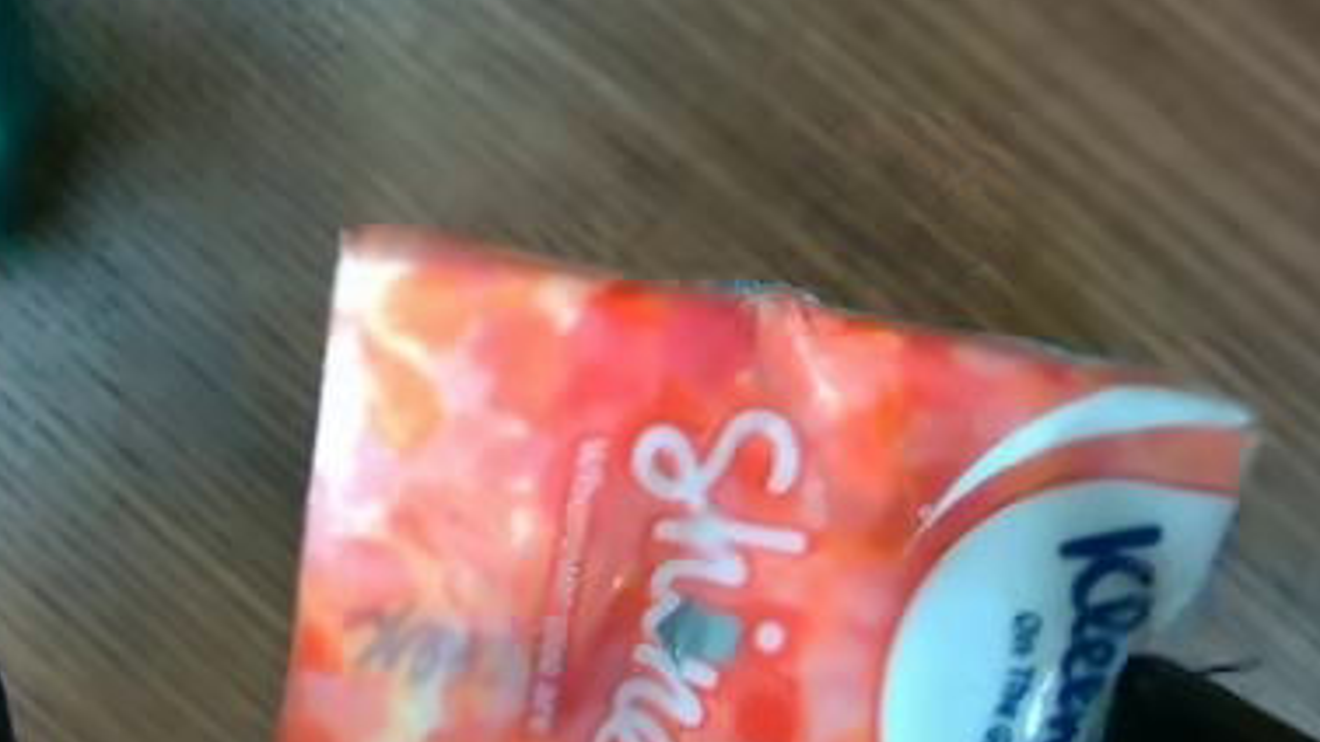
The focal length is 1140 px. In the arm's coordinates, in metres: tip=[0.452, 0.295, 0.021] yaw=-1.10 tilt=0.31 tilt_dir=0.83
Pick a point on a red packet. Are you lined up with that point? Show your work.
Red packet: at (751, 544)
Where the gripper would land: (554, 708)
Offset right in the picture ≈ 0.015 m
Offset up in the picture ≈ 0.016 m
Picture right, in the arm's axes = (cos(yaw), sin(yaw)) = (cos(-1.10), sin(-1.10)) = (0.454, -0.891)
Picture up, in the arm's axes = (-sin(yaw), cos(yaw)) = (0.891, 0.454)
Move = offset right · picture right + offset up · picture up = 0.015 · (0.454, -0.891) + 0.016 · (0.891, 0.454) = (0.021, -0.006) m
Target = tip + move = (0.452, 0.295) + (0.021, -0.006) = (0.473, 0.289) m
Length of the move = √(0.021² + (-0.006)²) = 0.022 m
Lined up (within 0.02 m)? 0.022 ≥ 0.02, so no
